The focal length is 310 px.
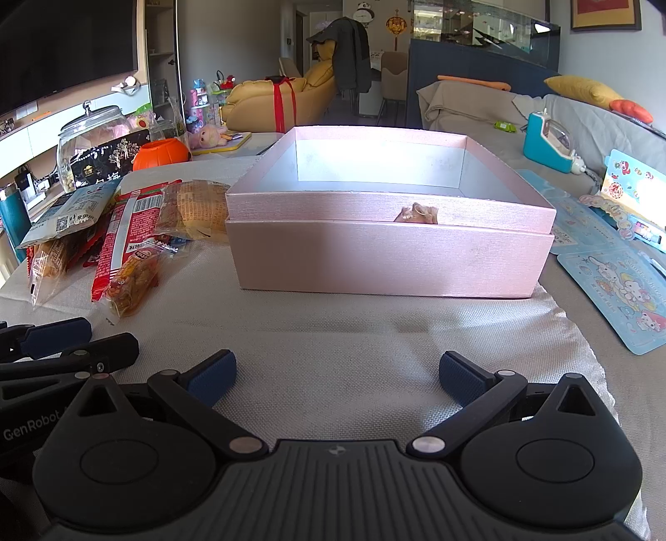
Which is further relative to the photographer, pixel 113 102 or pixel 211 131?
pixel 113 102

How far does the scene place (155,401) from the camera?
0.072 m

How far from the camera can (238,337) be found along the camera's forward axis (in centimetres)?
16.5

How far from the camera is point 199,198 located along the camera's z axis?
0.234 metres

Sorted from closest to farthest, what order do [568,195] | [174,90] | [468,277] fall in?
[468,277], [568,195], [174,90]

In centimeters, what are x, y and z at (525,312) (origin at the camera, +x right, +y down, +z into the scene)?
(12.1, 2.0, 17.3)

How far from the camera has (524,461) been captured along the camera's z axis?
0.147 feet

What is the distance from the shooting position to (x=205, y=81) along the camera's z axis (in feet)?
8.694

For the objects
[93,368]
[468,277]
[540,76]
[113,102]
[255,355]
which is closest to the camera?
[93,368]

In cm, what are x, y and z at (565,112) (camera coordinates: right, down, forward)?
(107.8, -79.5, 100.4)

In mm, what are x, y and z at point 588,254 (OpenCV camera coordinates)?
(401, -42, 374)

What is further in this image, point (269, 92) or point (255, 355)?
point (269, 92)

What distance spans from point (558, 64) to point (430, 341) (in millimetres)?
2169

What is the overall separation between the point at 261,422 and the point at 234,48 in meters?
4.217

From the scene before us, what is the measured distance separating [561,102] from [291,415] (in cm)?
171.0

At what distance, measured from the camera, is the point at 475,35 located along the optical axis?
4.403 ft

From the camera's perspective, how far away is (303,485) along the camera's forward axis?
45mm

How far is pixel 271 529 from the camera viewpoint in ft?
0.114

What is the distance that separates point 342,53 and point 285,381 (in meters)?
1.894

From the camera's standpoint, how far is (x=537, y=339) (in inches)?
6.06

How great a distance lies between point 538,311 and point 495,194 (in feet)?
0.369

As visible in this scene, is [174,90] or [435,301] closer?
[435,301]

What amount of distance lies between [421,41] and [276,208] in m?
1.825
